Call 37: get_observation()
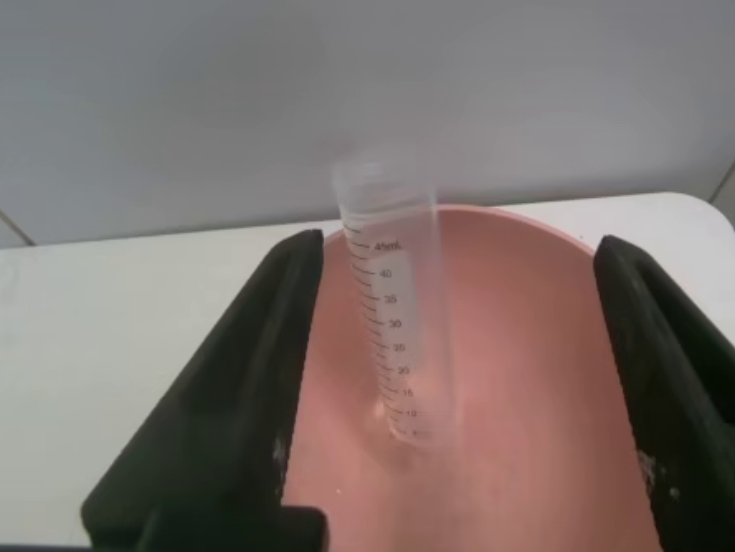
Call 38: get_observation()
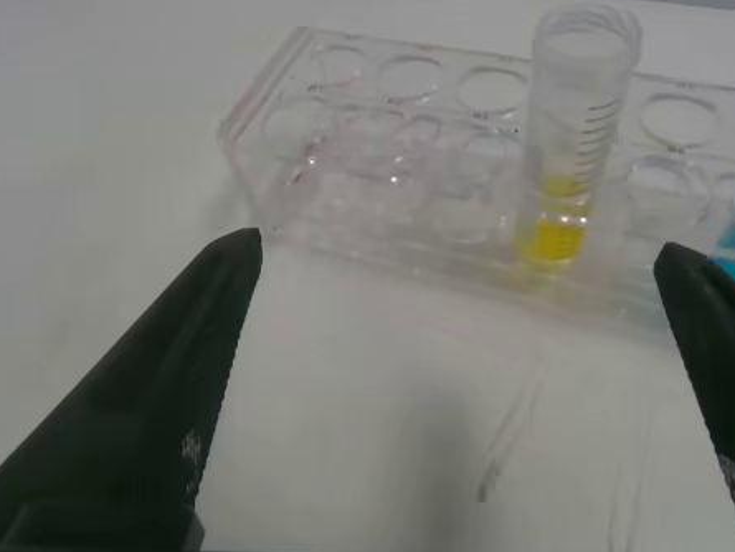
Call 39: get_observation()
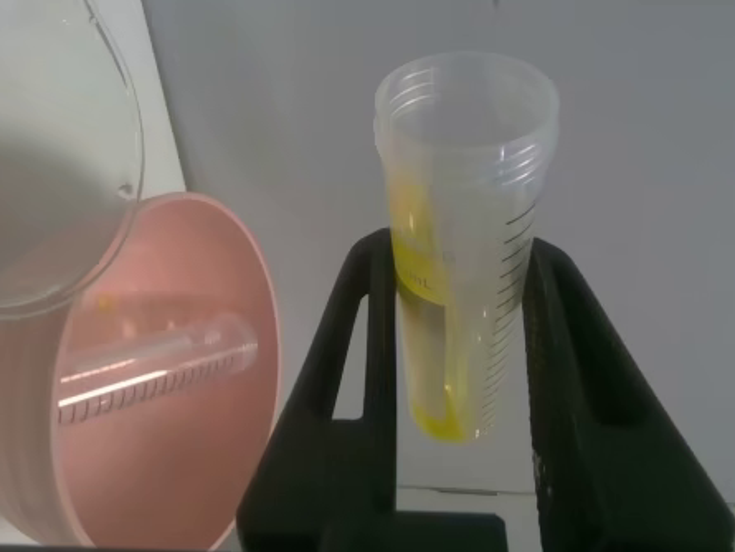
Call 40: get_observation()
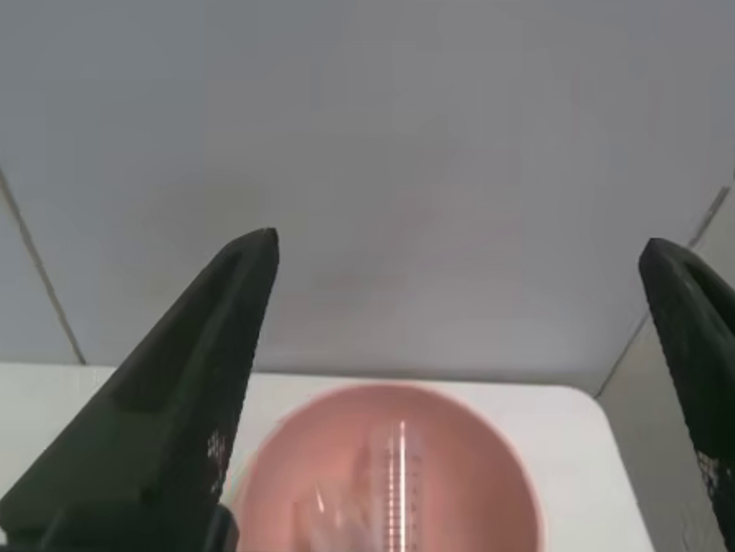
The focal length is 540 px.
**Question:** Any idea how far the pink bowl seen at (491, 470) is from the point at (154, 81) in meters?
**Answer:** about 0.257 m

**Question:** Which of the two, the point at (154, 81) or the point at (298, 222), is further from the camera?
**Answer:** the point at (298, 222)

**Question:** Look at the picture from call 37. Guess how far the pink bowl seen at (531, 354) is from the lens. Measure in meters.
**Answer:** about 0.213 m

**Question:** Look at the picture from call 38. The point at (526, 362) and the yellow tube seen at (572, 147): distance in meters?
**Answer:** about 0.094 m

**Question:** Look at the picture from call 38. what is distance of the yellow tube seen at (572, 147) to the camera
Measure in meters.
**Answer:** about 0.183 m

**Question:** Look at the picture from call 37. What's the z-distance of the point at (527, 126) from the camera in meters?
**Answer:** about 0.255 m

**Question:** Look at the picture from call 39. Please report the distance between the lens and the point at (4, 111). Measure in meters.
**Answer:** about 0.223 m

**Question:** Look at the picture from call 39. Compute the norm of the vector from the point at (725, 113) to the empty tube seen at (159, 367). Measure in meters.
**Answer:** about 0.304 m

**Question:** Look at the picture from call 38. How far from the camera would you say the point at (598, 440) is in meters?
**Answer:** about 0.205 m

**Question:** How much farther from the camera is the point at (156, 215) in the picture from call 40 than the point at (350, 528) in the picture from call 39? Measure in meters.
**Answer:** 0.241 m

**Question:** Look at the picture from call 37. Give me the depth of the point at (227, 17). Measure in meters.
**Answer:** about 0.203 m

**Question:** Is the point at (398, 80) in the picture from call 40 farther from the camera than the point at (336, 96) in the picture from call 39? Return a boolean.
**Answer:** false

